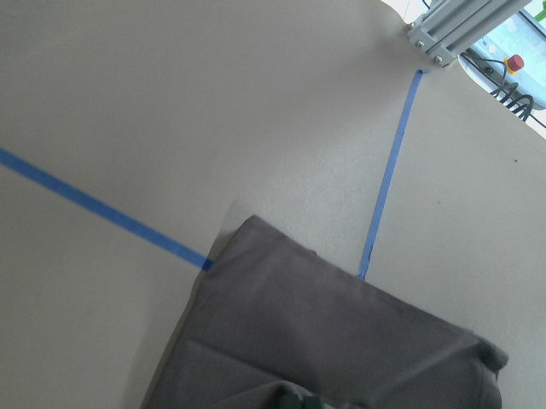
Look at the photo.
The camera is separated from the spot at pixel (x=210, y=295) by 31.1 centimeters.
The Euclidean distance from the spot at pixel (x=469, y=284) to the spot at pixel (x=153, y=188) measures 34.8 centimeters.
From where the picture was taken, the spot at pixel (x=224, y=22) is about 39.5 centimeters away.
